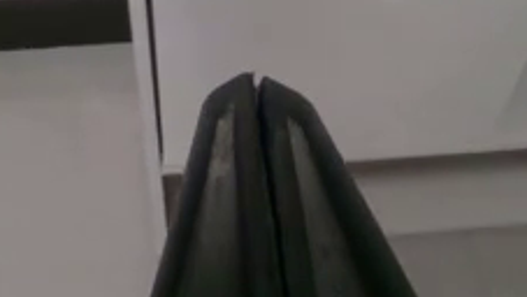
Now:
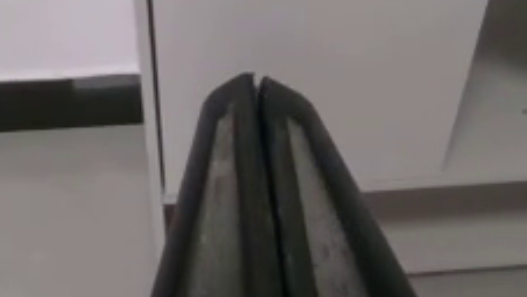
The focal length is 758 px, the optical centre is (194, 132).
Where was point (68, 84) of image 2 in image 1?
[49, 0]
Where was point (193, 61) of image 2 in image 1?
[202, 24]
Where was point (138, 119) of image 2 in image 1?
[129, 39]
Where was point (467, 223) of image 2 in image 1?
[504, 174]
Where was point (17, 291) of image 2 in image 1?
out of view
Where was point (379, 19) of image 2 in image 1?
out of view
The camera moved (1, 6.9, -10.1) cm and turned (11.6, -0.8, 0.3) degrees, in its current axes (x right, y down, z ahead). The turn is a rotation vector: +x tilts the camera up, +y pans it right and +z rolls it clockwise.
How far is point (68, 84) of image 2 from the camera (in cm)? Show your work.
Same point in image 1: (49, 0)
Lens distortion: small
Corrected for the turn = (49, 0) rotated by (-11.6, 0.8, -0.3) degrees = (62, 156)
Disparity in y = 156 - 84 = 72 px
Pixels from centre = 156 - 132 = 24 px
Depth = (focal length * move down - pixels from centre * move ahead) / disparity = (758 * 6.9 - 24 * (-10.1)) / 72 = (5230.2 - (-242.4)) / 72 = 5472.6 / 72 = 76.0 cm
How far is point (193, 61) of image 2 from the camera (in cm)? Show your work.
Same point in image 1: (202, 24)
Lens distortion: small
Corrected for the turn = (202, 24) rotated by (-11.6, 0.8, -0.3) degrees = (212, 178)
Disparity in y = 178 - 61 = 117 px
Pixels from centre = 178 - 132 = 46 px
Depth = (focal length * move down - pixels from centre * move ahead) / disparity = (758 * 6.9 - 46 * (-10.1)) / 117 = (5230.2 - (-464.6)) / 117 = 5694.8 / 117 = 48.7 cm
